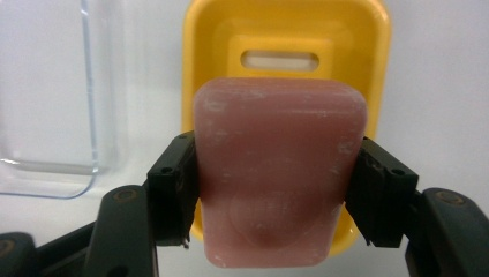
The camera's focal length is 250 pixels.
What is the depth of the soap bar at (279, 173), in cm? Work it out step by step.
Actual size ≈ 4.4 cm
Edges: (200, 173), (351, 173)
Apparent size = 351 - 200 = 151 px
Depth = focal length × actual size / apparent size = 250 × 4.4 / 151 = 7.3 cm
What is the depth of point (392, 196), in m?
0.064
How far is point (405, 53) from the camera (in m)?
0.141
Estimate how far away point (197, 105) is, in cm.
7.0
